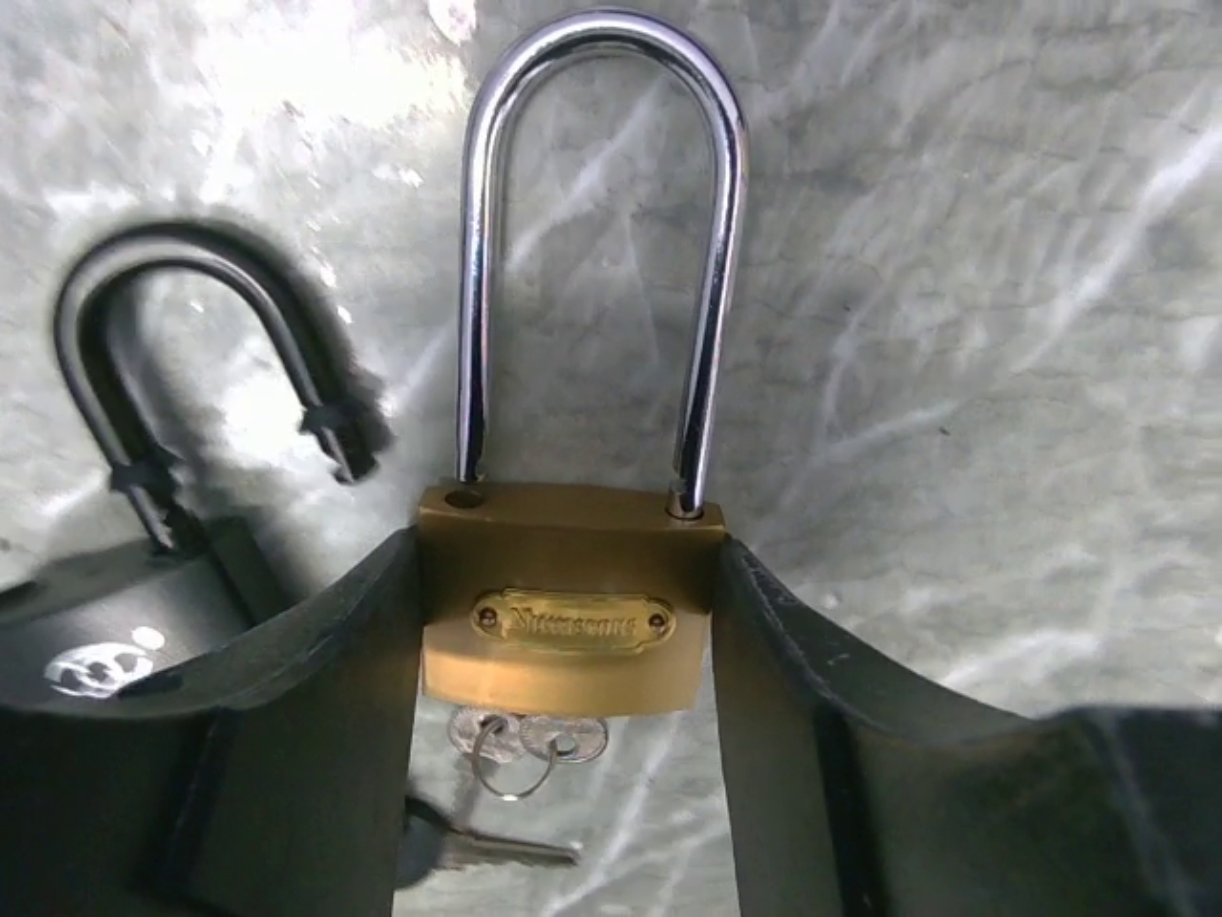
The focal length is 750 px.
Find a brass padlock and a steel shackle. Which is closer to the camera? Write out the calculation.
Brass padlock: pixel (566, 591), depth ~ 13.9 cm
Steel shackle: pixel (592, 33), depth ~ 11.5 cm
Comparison: 11.5 < 13.9
Closer to the camera: steel shackle
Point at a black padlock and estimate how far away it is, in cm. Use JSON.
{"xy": [111, 616], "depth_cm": 12.7}
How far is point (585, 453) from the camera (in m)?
0.146
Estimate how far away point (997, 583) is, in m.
0.166
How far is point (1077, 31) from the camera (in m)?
0.120
